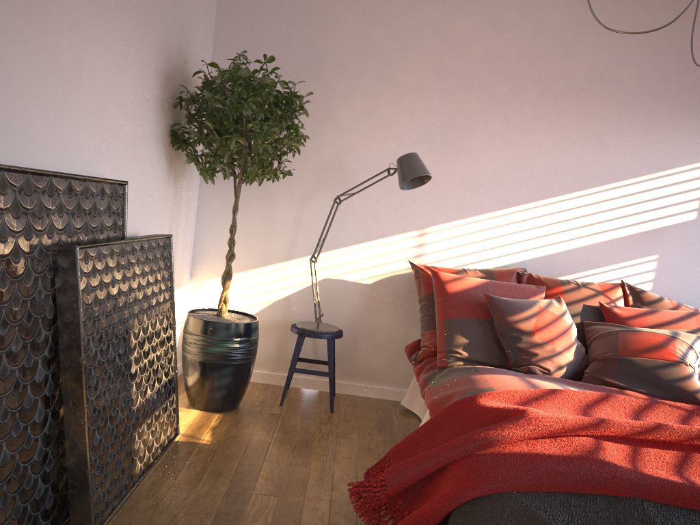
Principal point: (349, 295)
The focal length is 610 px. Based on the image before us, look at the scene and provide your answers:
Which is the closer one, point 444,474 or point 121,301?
point 444,474

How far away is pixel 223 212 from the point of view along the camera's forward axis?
4.02 m

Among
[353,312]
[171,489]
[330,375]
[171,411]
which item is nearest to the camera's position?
[171,489]

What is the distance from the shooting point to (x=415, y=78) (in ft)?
12.8

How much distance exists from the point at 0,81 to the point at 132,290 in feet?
3.19

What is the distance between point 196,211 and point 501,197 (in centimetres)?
202

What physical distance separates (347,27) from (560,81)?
1.41m

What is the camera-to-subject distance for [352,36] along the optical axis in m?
3.86

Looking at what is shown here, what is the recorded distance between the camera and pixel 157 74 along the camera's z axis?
2.96 metres

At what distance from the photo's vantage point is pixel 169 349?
2984 millimetres

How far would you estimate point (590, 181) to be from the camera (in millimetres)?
3969

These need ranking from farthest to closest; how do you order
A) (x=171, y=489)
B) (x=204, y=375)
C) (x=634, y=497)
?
(x=204, y=375) → (x=171, y=489) → (x=634, y=497)

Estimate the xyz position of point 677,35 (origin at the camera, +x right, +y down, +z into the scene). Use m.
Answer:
(2.07, -1.65, 3.84)

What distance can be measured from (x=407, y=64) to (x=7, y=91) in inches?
105

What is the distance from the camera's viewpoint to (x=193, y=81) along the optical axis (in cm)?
356

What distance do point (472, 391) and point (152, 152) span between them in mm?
1962

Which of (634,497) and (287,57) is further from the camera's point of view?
(287,57)

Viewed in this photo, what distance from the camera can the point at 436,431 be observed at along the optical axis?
2.48m

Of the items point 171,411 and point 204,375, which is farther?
point 204,375

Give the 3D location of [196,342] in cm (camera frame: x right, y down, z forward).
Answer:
(-85, 26, 337)

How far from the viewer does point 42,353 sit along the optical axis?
1.94 m

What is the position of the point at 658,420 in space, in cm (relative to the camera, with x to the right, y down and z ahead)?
(122, 49, 239)

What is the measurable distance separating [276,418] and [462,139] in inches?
83.7
